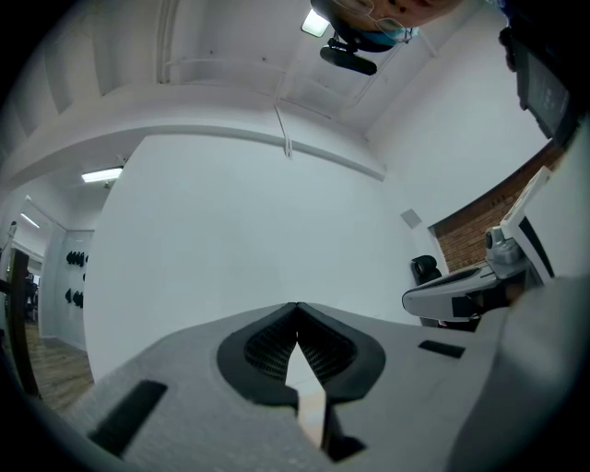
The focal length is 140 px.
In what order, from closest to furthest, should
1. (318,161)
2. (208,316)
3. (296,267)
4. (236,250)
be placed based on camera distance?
(208,316) → (236,250) → (296,267) → (318,161)

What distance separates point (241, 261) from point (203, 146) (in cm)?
77.1

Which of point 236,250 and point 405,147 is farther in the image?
point 405,147

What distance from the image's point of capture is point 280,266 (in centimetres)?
58.4

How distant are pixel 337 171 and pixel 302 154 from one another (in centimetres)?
33.9

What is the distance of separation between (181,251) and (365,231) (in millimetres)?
1051

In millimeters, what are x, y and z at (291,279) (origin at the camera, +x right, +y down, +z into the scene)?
(-15, 192, 578)

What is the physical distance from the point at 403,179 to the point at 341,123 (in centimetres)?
123.4

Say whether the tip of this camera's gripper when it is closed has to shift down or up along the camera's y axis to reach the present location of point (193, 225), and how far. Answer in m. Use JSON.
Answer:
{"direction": "up", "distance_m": 0.093}

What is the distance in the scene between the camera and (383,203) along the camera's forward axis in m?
1.258

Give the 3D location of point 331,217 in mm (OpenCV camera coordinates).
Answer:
(222, -110, 837)

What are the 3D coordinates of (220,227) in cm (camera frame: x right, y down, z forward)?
(-31.6, -3.3, 54.9)

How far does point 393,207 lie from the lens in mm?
1319

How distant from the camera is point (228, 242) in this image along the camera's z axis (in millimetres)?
537

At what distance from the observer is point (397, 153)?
1.458 metres

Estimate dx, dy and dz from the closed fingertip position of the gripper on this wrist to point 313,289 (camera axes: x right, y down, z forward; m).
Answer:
(0.076, 0.191, 0.489)

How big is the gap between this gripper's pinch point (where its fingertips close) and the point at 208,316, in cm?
48.4

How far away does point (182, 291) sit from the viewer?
0.396 metres

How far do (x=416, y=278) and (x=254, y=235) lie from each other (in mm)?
1376

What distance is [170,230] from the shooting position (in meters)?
0.453

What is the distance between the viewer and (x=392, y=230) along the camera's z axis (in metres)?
1.100

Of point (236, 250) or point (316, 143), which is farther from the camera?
point (316, 143)

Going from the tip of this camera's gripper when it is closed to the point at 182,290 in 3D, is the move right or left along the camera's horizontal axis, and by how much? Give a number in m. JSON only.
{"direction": "left", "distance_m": 0.411}

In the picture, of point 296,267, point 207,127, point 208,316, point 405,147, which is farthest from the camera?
point 405,147

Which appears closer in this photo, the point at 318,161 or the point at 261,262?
the point at 261,262

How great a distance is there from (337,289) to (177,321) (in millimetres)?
685

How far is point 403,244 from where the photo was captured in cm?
109.7
